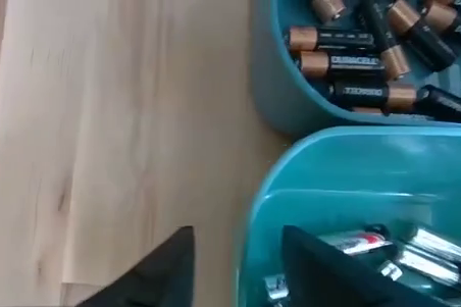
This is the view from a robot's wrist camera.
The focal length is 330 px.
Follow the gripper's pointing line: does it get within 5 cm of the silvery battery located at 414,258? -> no
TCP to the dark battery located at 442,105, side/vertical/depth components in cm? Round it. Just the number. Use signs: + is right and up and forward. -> [12, 3, 9]
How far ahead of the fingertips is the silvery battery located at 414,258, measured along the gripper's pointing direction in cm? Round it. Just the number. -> 6
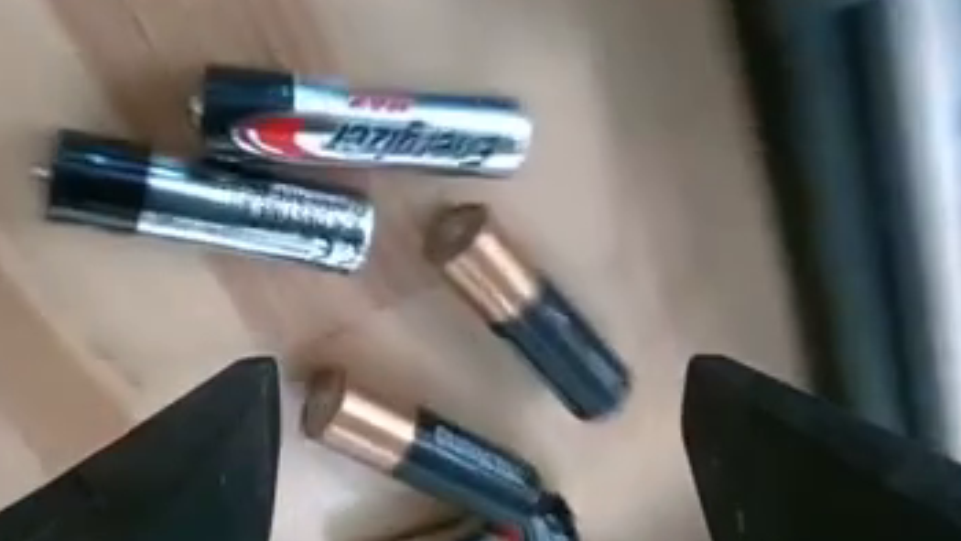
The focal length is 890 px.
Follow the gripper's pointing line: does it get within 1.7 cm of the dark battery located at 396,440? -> no
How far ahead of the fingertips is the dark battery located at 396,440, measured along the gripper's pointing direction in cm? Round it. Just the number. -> 4
